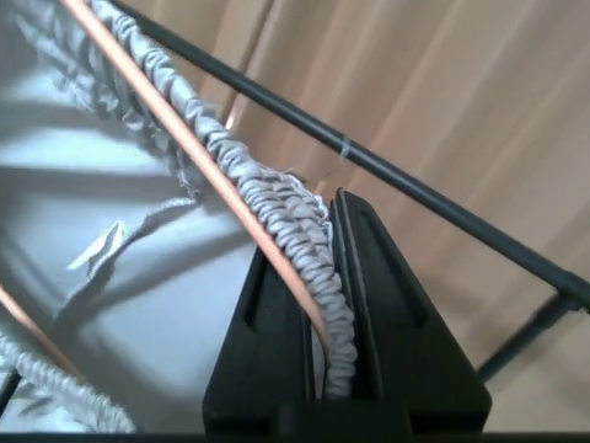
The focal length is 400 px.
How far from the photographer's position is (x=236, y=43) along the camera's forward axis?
72.3cm

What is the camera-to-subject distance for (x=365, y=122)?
72.2 centimetres

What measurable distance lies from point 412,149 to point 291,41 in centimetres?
28.6

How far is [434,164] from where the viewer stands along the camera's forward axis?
2.381ft

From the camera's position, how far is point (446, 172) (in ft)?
2.38

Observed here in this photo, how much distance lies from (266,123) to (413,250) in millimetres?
395

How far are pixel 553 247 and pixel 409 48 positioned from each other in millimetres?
443

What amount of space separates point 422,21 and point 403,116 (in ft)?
0.49

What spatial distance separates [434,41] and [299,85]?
23.6 cm

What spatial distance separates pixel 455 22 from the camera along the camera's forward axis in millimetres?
610

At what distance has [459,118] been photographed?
67.6 centimetres

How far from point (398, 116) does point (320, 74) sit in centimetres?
15.7

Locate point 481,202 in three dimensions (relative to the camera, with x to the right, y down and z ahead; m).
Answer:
(0.338, -0.035, 0.731)

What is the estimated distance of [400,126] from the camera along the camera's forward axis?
710 mm

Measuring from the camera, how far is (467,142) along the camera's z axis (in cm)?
68.6

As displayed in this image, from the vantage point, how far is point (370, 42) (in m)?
0.66

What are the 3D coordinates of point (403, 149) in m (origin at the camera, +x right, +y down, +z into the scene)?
(0.197, -0.131, 0.730)

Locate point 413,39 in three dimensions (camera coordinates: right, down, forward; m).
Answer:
(0.188, -0.289, 0.635)
